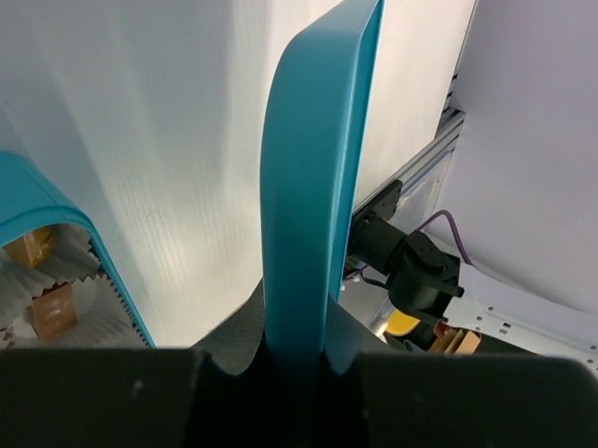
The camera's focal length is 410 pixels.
Taking 500 millimeters as the threshold, is the point at (x=31, y=328) beyond it from the camera? Reply YES or NO.
NO
What depth would a depth sensor at the camera report for the point at (x=458, y=133) (millimetres)? A rough figure will do. Digits only.
708
Does the point at (x=424, y=33) appear deeper in the image than the point at (x=15, y=312)? Reply YES or NO.
YES
Depth reading at the point at (x=515, y=312) (millimetres)? A rough figure will do. Digits only.
448
Please report the distance between the lens and the point at (x=86, y=54). I need it in millimetres. A rough figure will do. Digits only.
182
What depth would a depth sensor at the camera report for the point at (x=88, y=212) (millimetres)? A rough figure will do. Digits only.
225
Estimate, in the real 3D scene, the distance from the point at (x=515, y=312) to the point at (x=31, y=328). I need it in millimetres. A rough figure will do. Digits only.
451
